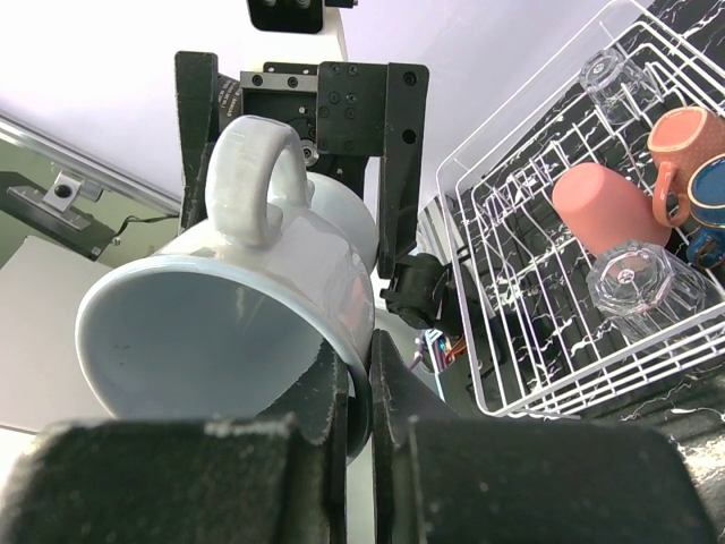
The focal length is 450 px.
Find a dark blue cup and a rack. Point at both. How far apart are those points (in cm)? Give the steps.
Dark blue cup: pixel (706, 192), depth ≈ 34.0 cm
Rack: pixel (562, 362), depth ≈ 49.8 cm
Gap in the image plane ≈ 16.7 cm
Depth gap = 49.8 - 34.0 = 15.8 cm
Distance = √(gap in the image plane² + depth gap²) = √(16.7² + 15.8²) = 23.0 cm
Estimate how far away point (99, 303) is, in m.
0.122
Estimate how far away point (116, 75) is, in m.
0.677
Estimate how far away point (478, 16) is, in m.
0.663
